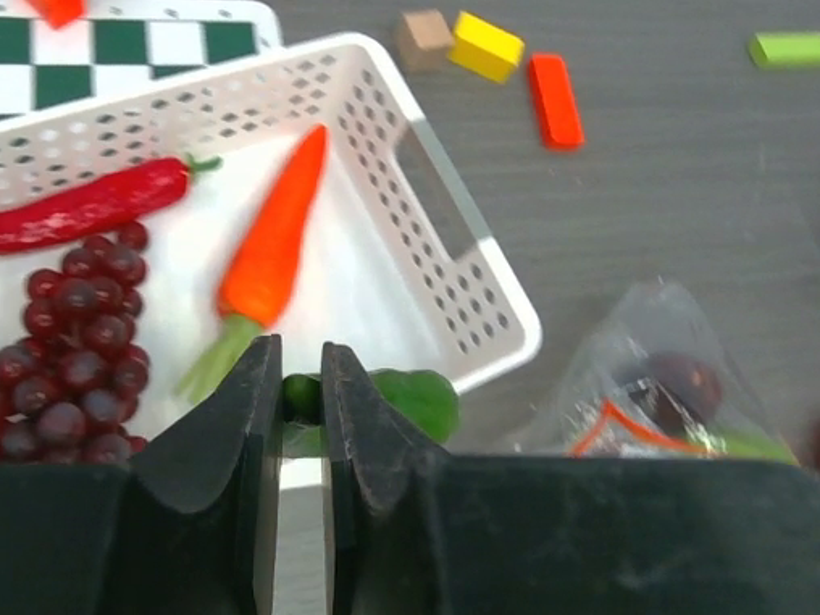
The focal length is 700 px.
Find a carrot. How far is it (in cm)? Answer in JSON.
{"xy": [260, 275], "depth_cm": 38.5}
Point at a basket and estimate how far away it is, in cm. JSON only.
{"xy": [412, 296], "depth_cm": 44.2}
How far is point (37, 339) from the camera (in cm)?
34.5
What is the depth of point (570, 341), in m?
0.460
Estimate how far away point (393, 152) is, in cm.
41.8
